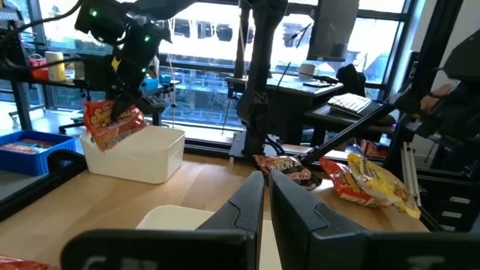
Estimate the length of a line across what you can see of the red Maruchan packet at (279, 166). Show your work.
True size ≈ 16.6 cm
Endpoints: (254, 157), (321, 181)
Size in pixels = √((321 − 254)² + (181 − 157)²) = 71 px
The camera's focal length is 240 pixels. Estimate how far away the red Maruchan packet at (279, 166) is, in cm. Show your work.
Depth = focal length × true size ÷ size in pixels = 240 × 16.6 ÷ 71 = 56.1 cm
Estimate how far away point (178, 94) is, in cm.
326.6
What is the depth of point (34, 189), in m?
0.425
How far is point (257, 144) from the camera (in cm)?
64.0
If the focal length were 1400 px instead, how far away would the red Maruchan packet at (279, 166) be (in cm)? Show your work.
Depth = focal length × true size ÷ size in pixels = 1400 × 16.6 ÷ 71 = 327.3 cm
